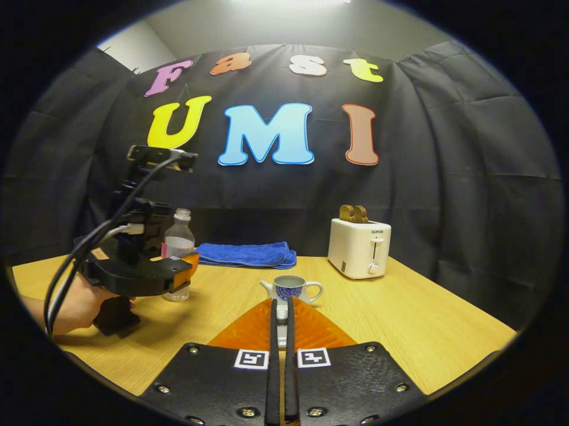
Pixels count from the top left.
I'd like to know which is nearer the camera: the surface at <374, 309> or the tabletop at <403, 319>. tabletop at <403, 319>
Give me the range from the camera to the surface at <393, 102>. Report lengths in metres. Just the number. 0.658
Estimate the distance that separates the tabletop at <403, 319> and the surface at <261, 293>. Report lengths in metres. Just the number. 0.303
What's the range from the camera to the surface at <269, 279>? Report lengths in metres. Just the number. 0.464
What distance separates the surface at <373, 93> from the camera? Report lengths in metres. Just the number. 0.661
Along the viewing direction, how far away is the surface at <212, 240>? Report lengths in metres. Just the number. 0.694
